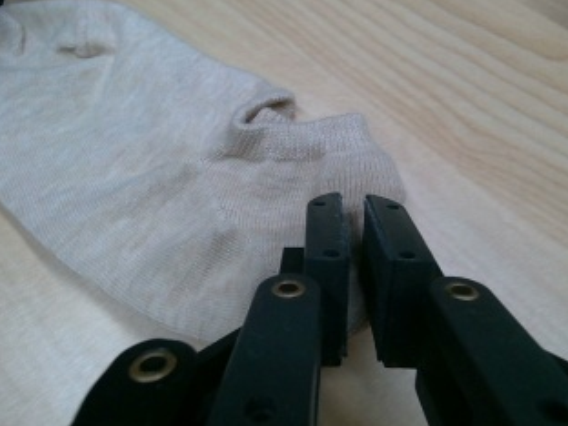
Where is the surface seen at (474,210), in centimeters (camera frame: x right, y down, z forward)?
(5.9, -0.1, 11.8)

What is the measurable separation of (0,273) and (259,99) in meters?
0.09

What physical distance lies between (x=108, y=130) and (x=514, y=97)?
0.14 meters

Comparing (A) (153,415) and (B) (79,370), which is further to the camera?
(B) (79,370)

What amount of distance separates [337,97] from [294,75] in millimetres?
19

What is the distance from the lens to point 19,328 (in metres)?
0.11

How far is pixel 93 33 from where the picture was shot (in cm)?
14.2

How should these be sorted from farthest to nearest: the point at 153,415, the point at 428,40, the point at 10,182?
the point at 428,40
the point at 10,182
the point at 153,415

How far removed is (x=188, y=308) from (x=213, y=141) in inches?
1.80

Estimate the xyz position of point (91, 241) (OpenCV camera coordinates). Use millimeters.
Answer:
(-46, 7, 99)

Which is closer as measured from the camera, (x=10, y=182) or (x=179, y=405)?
(x=179, y=405)

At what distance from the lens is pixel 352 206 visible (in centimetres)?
9.9

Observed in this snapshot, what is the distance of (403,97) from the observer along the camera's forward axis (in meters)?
0.14

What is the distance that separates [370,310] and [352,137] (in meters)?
0.05

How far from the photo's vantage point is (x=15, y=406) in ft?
0.33

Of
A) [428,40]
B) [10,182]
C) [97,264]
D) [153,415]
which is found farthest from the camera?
[428,40]

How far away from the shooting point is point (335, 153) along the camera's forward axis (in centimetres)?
10.6

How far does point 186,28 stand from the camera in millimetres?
162

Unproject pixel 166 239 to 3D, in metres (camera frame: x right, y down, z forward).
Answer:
(-0.027, 0.006, 0.096)

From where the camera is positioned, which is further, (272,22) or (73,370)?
(272,22)

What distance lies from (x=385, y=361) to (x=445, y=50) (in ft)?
0.42

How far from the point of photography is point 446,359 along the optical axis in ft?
0.19

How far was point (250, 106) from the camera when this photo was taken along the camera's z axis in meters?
0.11
